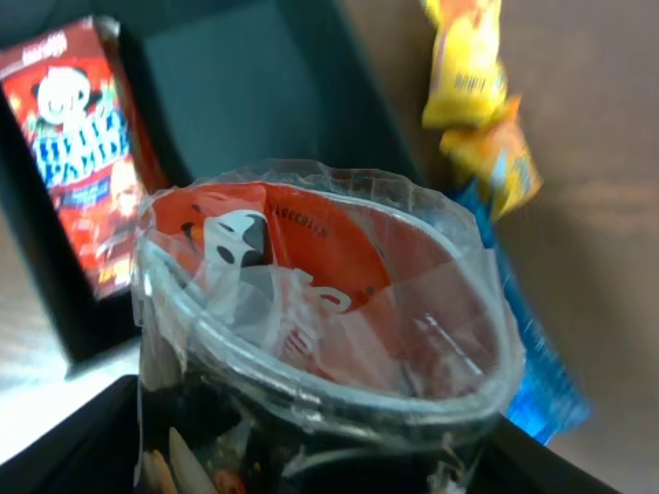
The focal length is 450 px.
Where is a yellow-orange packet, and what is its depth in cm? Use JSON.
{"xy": [489, 151], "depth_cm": 28.4}
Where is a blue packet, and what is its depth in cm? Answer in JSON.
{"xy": [549, 409], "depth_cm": 27.4}
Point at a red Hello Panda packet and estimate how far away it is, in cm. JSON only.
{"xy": [58, 70], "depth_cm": 23.2}
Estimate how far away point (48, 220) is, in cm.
23.1
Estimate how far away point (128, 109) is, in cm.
24.8
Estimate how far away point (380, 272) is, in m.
0.108
